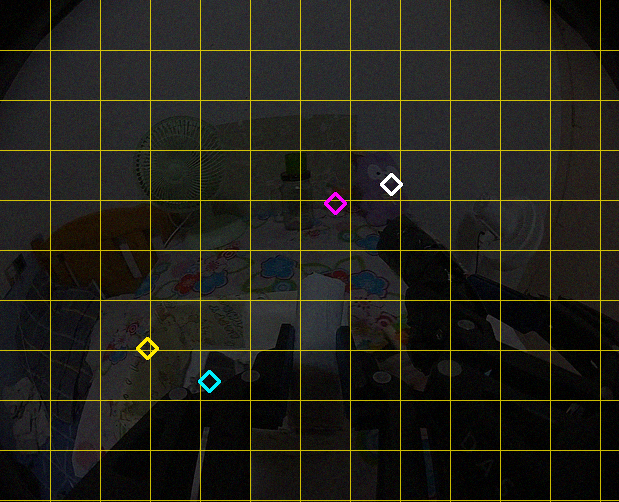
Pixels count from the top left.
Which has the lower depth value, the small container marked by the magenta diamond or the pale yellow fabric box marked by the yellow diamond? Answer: the pale yellow fabric box
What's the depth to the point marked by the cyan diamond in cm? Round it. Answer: 22cm
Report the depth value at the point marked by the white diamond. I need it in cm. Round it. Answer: 57cm
